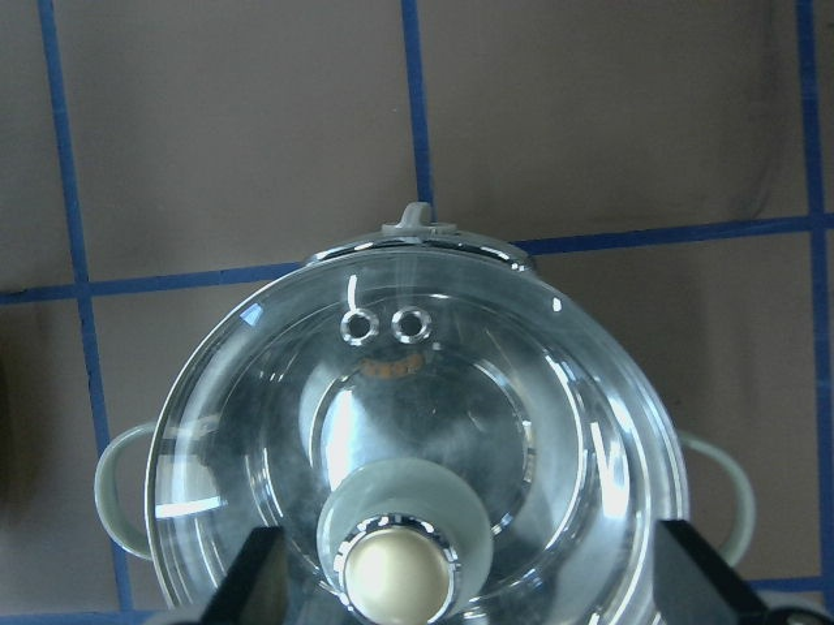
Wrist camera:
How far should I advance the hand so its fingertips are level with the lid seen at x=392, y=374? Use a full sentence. Only counting the approach direction, the lid seen at x=392, y=374 is forward of the fingertip plane by 5.2 in.
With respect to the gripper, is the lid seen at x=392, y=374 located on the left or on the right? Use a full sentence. Measured against the claw, the lid seen at x=392, y=374 lies left.
